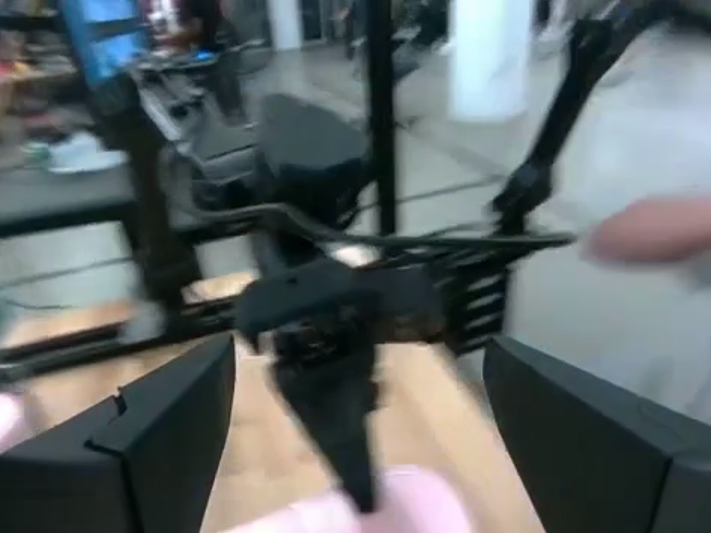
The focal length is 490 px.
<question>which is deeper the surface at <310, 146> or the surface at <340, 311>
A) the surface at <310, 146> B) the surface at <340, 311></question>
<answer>A</answer>
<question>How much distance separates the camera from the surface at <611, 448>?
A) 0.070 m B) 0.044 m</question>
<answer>A</answer>
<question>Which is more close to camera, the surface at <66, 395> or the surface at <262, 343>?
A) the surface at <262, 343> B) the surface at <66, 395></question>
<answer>A</answer>
